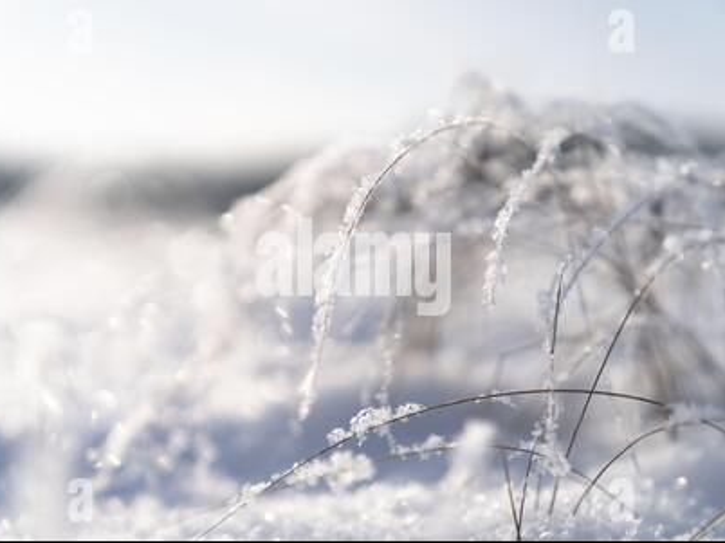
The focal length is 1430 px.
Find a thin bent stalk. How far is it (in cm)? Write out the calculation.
Location: (408, 417)
Endpoints: (199, 536), (660, 403)
Apparent size = √((660 - 199)² + (536 - 403)²) = 480 px
Actual size ≈ 17.0 cm
Distance = focal length · actual size / apparent size = 1430 · 17.0 / 480 = 50.6 cm
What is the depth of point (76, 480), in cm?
65.5
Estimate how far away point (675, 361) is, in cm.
70.9
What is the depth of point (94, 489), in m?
0.660
